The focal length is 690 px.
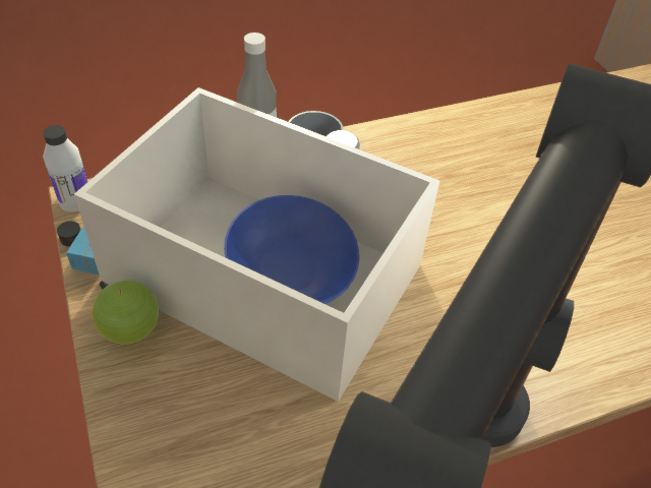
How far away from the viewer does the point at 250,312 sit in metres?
0.827

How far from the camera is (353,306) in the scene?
0.754 metres

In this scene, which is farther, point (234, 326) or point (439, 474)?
point (234, 326)

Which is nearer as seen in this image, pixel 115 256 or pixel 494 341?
pixel 494 341

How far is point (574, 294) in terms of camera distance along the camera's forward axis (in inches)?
39.31

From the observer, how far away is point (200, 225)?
105.1 centimetres

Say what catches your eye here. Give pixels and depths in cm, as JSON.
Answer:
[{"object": "cylinder", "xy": [68, 232], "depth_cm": 100.6}, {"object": "bowl", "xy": [295, 245], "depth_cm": 98.4}, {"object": "bottle", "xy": [63, 167], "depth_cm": 99.5}]

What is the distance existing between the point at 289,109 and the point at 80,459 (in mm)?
1495

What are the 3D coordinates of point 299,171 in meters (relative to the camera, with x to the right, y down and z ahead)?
(-0.038, -0.106, 1.002)

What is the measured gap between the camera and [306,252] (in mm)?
980

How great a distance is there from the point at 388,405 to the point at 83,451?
1.485m

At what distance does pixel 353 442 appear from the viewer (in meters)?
0.400

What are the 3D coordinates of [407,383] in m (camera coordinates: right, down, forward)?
(0.052, 0.089, 0.441)

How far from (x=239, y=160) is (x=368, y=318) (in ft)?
1.181

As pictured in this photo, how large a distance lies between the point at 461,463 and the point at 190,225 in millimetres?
730

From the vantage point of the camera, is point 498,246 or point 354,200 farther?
point 354,200

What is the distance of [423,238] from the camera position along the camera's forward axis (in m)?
0.956

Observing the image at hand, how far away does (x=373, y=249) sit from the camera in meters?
1.034
